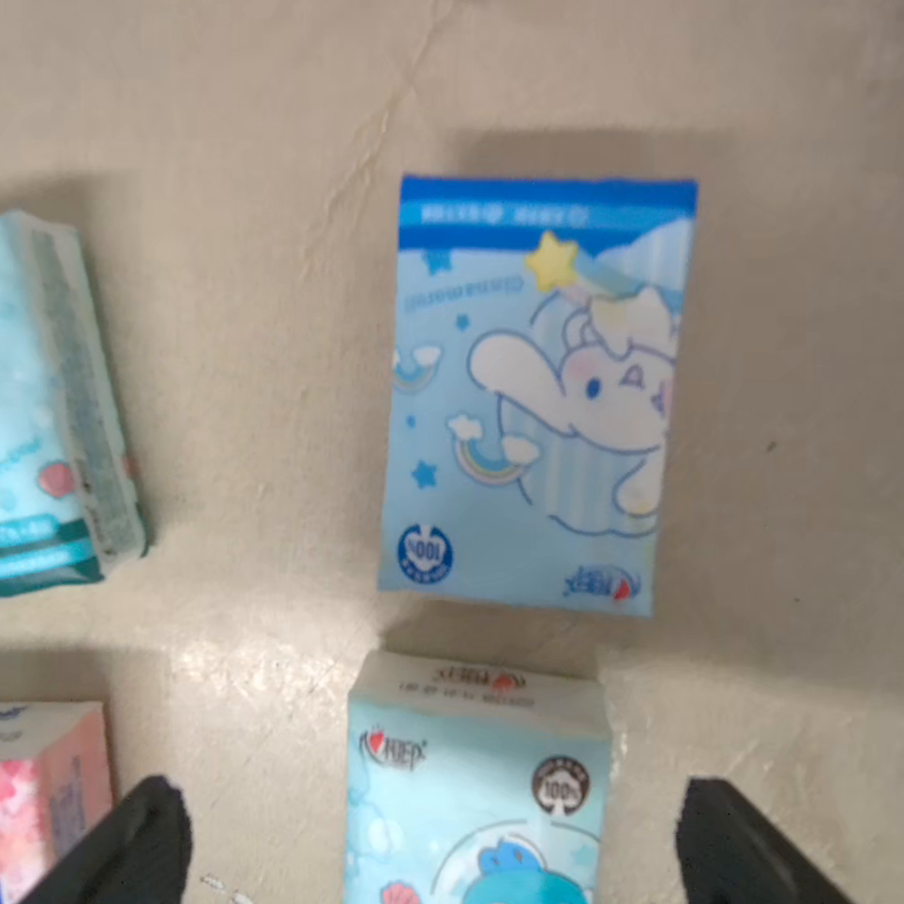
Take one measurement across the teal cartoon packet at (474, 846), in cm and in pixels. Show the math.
Real size ≈ 5.1 cm
Opposite edges: (344, 840), (599, 852)
Apparent size = √((599 − 344)² + (852 − 840)²) = 255 px
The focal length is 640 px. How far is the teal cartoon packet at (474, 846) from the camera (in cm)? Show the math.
Depth = focal length × real size / apparent size = 640 × 5.1 / 255 = 12.8 cm
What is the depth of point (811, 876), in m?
0.073
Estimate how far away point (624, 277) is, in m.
0.110
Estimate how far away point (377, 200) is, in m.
0.143
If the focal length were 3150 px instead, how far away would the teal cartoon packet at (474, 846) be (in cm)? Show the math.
Depth = focal length × real size / apparent size = 3150 × 5.1 / 255 = 63.0 cm
